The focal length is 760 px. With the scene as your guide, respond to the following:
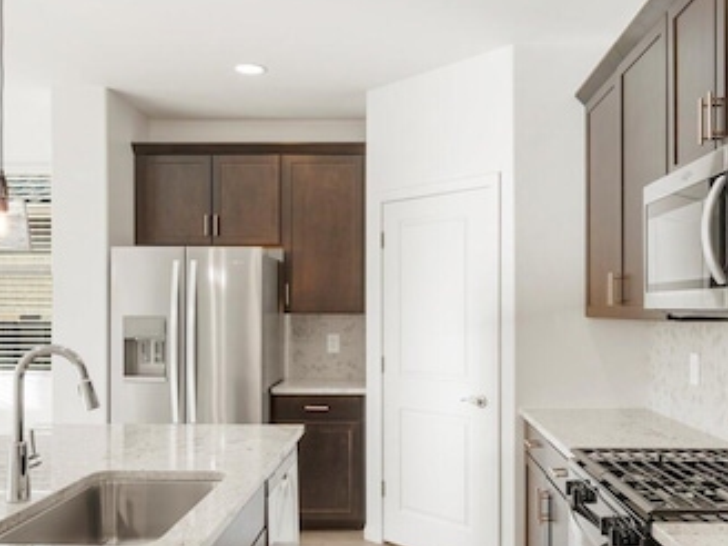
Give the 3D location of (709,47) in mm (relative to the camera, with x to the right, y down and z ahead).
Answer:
(975, -632, 2155)

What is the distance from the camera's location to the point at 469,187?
12.8 ft

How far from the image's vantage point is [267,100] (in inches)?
192

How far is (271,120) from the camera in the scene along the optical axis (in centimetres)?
536

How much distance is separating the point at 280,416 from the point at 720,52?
10.9 feet

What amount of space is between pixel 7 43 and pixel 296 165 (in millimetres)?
1778

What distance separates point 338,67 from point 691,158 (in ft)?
7.69

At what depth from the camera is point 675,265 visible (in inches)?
88.4

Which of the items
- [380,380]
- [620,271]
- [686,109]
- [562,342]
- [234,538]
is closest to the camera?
[234,538]

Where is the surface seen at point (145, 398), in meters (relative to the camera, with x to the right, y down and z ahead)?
(-1.26, 0.73, 4.42)

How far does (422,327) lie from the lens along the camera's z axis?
415 cm

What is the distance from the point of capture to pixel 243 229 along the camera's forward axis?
5011mm

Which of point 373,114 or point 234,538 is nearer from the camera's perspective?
point 234,538

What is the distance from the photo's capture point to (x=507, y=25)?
11.5 ft

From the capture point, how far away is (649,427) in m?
3.04

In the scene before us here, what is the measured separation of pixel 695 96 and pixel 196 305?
2.99 m

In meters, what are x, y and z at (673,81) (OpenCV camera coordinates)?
(0.99, -0.61, 2.44)

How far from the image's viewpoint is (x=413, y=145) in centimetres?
428

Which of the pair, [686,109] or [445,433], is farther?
[445,433]

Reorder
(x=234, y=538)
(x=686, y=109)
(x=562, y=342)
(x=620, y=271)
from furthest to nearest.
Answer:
(x=562, y=342) > (x=620, y=271) > (x=686, y=109) > (x=234, y=538)

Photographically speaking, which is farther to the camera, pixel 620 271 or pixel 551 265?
pixel 551 265

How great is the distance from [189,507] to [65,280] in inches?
109

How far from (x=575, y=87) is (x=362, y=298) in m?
1.92
